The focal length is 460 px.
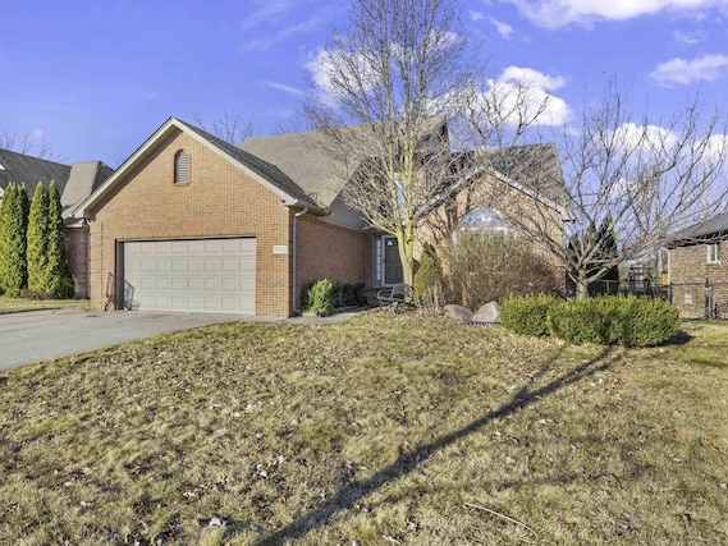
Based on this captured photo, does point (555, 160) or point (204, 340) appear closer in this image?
point (204, 340)

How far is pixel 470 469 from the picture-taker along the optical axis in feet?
12.2

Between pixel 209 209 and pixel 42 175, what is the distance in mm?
16683

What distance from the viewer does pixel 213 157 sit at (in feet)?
43.8

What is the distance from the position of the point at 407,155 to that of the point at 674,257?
1668cm

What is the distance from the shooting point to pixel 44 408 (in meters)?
5.02

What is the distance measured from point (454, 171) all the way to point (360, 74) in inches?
171

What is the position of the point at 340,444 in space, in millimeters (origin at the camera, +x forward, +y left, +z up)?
(4206, 216, -1570)

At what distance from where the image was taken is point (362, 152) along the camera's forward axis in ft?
50.4

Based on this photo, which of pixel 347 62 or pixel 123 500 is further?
pixel 347 62

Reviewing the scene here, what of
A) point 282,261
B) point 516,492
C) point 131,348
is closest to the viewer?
point 516,492

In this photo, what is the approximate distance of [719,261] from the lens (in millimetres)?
18762

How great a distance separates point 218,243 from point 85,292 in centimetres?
1015

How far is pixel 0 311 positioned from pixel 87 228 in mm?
6896

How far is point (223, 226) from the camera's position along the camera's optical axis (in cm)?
1322

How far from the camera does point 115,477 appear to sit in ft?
11.5

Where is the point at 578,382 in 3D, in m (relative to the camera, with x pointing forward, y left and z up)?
(6.19, -2.83, -1.45)

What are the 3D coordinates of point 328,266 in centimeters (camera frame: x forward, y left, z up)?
(1533, 122, 22)

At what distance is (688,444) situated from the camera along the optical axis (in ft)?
14.3

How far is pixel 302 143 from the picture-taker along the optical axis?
1960 cm

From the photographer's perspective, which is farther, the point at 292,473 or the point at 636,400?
the point at 636,400

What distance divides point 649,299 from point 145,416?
862cm

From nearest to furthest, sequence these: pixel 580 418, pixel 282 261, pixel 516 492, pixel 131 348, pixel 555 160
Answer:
pixel 516 492 → pixel 580 418 → pixel 131 348 → pixel 555 160 → pixel 282 261
